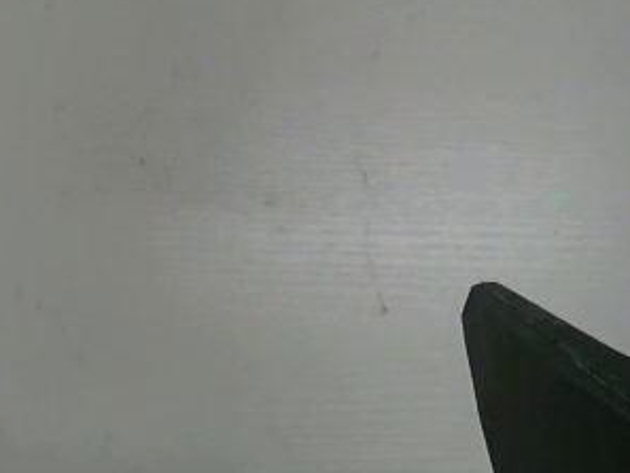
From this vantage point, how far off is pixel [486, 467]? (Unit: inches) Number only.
13.8
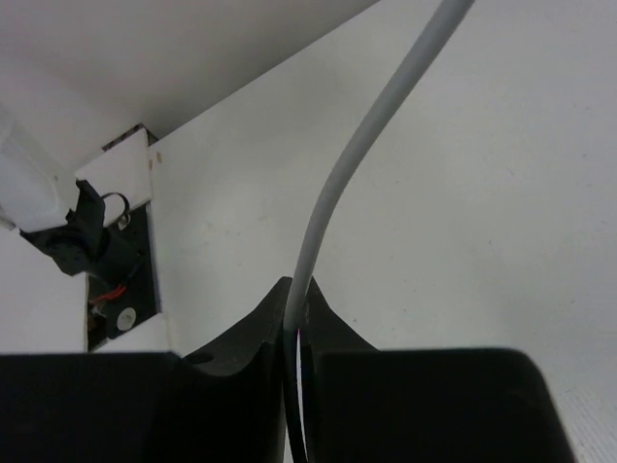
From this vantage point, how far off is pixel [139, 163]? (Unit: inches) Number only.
25.6
